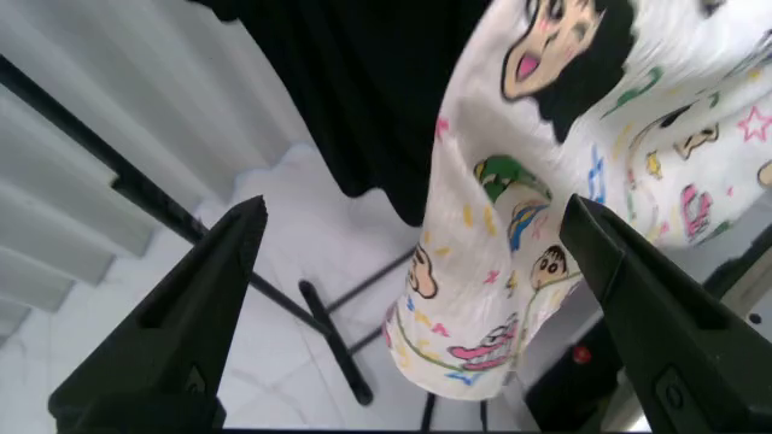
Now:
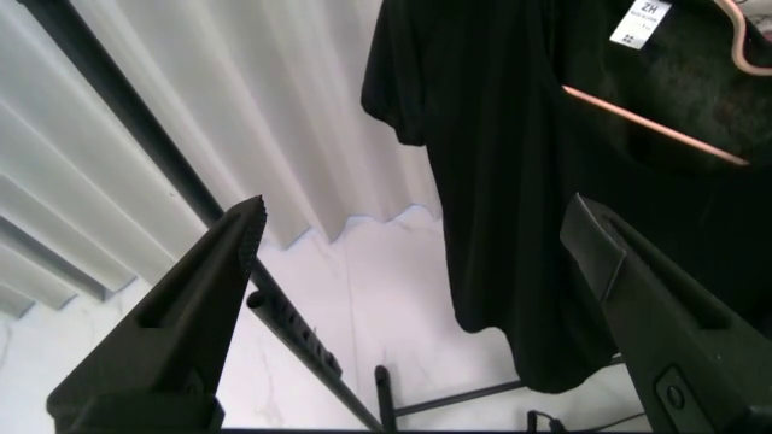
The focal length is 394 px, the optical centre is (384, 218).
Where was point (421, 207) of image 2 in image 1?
[300, 144]
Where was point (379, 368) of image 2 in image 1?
[302, 283]
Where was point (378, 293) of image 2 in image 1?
[282, 226]
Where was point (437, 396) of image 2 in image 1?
[358, 285]
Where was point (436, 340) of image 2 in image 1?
[344, 243]
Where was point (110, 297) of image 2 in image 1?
[2, 336]
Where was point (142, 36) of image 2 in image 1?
out of view
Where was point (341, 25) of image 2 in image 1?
out of view
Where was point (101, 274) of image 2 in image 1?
out of view
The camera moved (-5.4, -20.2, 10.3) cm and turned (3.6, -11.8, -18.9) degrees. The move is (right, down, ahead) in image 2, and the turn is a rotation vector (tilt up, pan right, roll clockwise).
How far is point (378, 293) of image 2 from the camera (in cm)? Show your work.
Same point in image 1: (282, 226)
Lens distortion: small
Corrected for the turn = (282, 226) rotated by (-3.6, 11.8, 18.9) degrees = (363, 230)
Parallax in y = 230 - 293 = -63 px
Pixels from centre = 230 - 218 = 12 px
Depth = (focal length * move down - pixels from centre * move ahead) / parallax = (394 * (-20.2) - 12 * 10.3) / (-63) = (-7958.8 - 123.6) / (-63) = -8082.4 / (-63) = 128.3 cm
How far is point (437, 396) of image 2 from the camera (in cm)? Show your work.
Same point in image 1: (358, 285)
Lens distortion: small
Corrected for the turn = (358, 285) rotated by (-3.6, 11.8, 18.9) degrees = (413, 312)
Parallax in y = 312 - 396 = -84 px
Pixels from centre = 312 - 218 = 94 px
Depth = (focal length * move down - pixels from centre * move ahead) / parallax = (394 * (-20.2) - 94 * 10.3) / (-84) = (-7958.8 - 968.2) / (-84) = -8927 / (-84) = 106.3 cm
